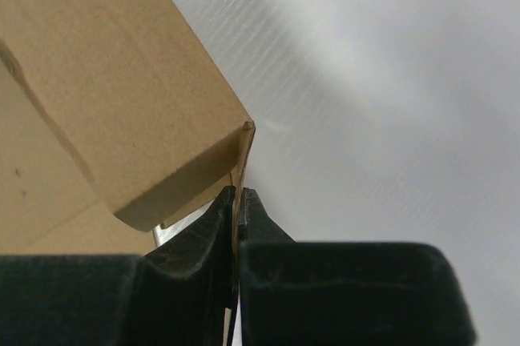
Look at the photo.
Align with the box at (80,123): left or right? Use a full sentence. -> In the photo, the box is found to the left of the gripper.
